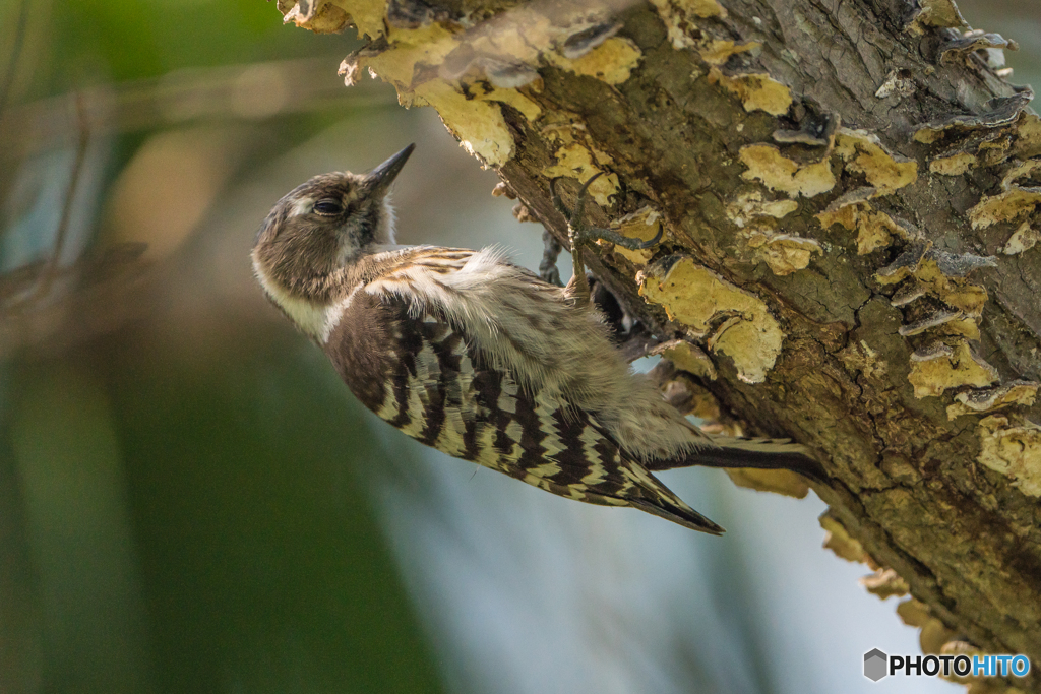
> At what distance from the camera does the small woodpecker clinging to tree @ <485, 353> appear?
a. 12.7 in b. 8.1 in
b
